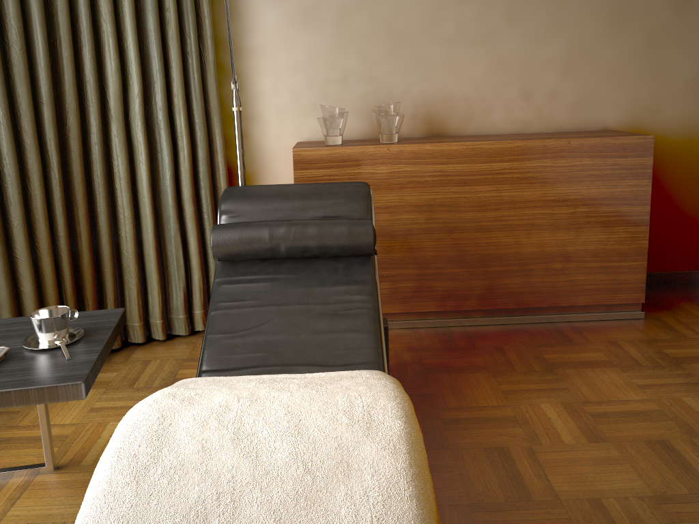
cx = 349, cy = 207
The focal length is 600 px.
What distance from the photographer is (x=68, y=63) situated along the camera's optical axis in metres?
2.44

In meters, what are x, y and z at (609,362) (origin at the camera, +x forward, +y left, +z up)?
(2.51, -1.08, -0.64)

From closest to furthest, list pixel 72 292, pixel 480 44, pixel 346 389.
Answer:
pixel 346 389, pixel 72 292, pixel 480 44

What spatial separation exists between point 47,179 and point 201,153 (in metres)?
0.69

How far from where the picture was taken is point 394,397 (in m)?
1.26

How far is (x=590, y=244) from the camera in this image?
2873 millimetres

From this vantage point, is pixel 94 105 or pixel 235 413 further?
pixel 94 105

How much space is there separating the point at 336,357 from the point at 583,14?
2.29 meters

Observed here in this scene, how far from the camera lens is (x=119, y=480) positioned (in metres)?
1.07

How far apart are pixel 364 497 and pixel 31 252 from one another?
1.96 m

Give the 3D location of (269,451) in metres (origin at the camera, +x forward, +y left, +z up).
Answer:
(1.12, 0.15, -0.45)

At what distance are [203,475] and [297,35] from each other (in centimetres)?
244

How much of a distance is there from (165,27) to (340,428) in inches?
85.0

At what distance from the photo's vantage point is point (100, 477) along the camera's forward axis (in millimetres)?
1082

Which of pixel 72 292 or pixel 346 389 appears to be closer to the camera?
pixel 346 389

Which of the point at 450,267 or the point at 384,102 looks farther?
the point at 384,102

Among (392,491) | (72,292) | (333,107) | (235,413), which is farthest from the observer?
(333,107)

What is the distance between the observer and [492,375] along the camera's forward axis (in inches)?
95.6

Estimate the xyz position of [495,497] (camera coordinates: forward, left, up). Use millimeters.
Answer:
(1703, -414, -820)

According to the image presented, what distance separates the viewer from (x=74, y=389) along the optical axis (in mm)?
1358

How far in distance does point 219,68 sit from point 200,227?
32.8 inches

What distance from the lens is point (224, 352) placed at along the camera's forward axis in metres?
1.86

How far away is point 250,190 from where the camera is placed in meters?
2.28
